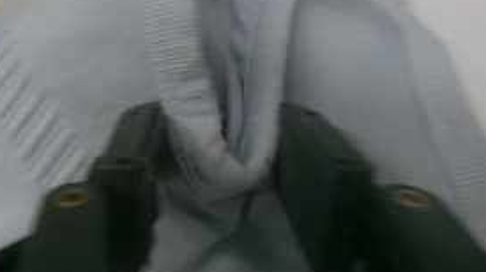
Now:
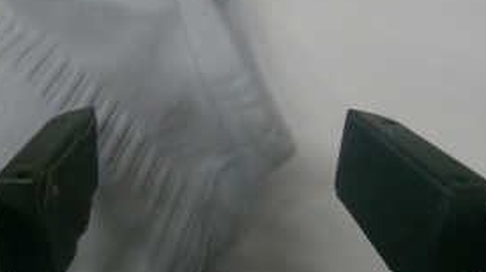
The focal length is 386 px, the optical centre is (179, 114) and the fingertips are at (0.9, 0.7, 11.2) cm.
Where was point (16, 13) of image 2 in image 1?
[196, 0]
